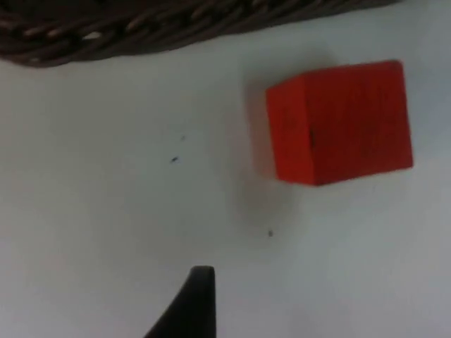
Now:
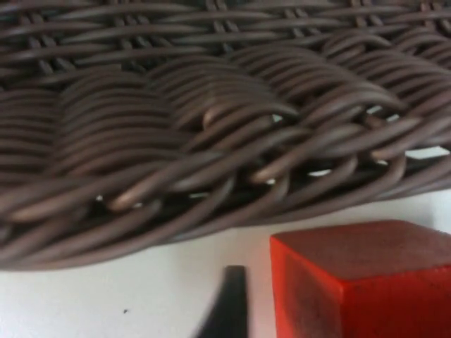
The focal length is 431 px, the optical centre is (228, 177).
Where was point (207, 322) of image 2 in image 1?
on the gripper
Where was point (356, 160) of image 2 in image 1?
out of view
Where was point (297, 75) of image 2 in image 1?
out of view
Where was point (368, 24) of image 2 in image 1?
out of view
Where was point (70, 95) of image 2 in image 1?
out of view
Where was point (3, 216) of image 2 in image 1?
[152, 20]
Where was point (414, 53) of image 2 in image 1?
out of view
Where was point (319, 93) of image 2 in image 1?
out of view
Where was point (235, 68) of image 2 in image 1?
out of view
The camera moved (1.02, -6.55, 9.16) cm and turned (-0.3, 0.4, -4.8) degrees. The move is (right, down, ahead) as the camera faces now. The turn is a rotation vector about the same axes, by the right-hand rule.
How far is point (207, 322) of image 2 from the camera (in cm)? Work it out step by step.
Match in image 1: it moves with the camera, so can't triangulate
Depth ≈ 8.6 cm
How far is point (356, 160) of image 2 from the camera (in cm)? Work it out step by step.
Match in image 1: out of view, so can't triangulate
Depth ≈ 7.9 cm
